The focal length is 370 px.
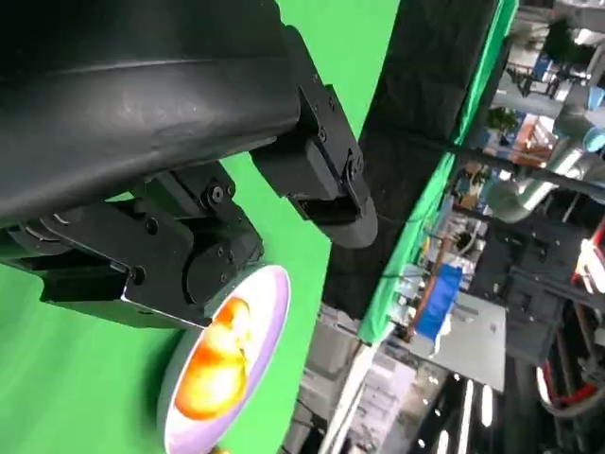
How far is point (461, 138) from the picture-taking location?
951mm

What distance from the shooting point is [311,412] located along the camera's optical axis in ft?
12.552

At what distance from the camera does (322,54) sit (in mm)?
353

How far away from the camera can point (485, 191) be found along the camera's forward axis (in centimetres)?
163.3

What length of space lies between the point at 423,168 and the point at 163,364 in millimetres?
798

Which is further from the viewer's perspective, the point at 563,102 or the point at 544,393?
the point at 544,393

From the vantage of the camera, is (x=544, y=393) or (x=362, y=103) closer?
(x=362, y=103)

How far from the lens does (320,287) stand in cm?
65.6

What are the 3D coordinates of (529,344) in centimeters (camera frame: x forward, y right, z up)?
(215.0, 129.7, -68.1)

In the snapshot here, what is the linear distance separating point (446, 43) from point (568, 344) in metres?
5.912

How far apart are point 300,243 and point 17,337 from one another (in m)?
0.332

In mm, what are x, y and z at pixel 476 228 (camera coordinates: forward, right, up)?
(5939, 2709, 1)

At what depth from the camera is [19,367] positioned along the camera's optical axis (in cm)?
17.9

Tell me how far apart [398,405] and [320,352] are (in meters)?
5.372

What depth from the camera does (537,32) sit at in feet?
16.757

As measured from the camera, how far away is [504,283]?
2292 mm

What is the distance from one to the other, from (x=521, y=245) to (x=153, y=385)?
2.494 meters

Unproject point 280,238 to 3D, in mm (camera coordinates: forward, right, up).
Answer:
(413, -30, -11)

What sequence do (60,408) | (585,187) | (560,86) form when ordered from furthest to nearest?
(560,86)
(585,187)
(60,408)

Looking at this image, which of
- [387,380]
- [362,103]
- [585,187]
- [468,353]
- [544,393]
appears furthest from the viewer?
[387,380]

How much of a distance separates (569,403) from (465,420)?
1605mm

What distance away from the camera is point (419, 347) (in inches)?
55.00

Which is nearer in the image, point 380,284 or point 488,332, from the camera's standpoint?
point 380,284
